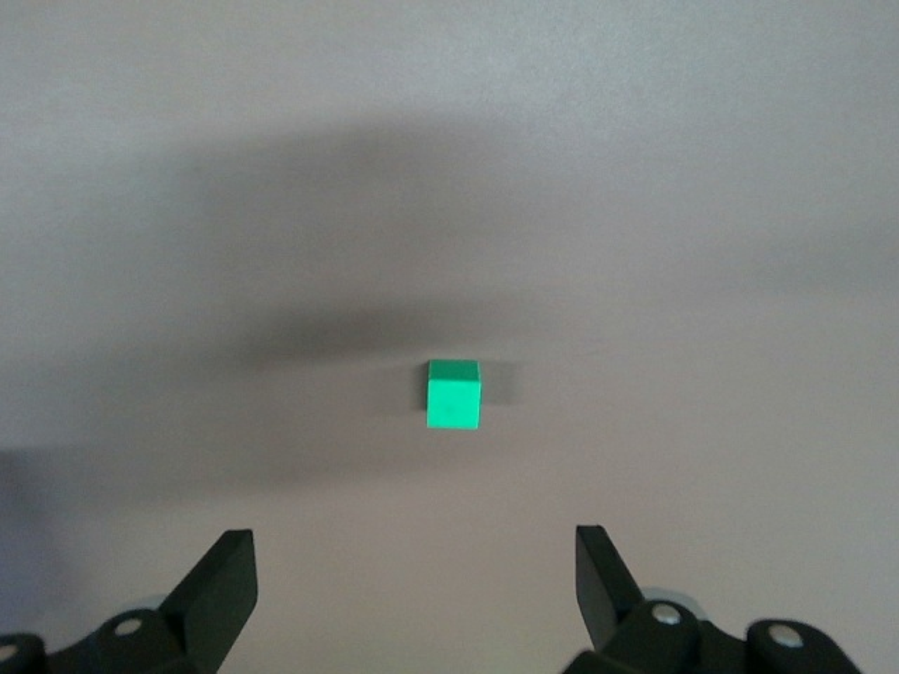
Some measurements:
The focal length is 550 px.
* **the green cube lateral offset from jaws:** 1.4 centimetres right
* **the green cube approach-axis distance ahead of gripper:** 20.5 centimetres
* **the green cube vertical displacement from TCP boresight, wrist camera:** 0.9 centimetres up
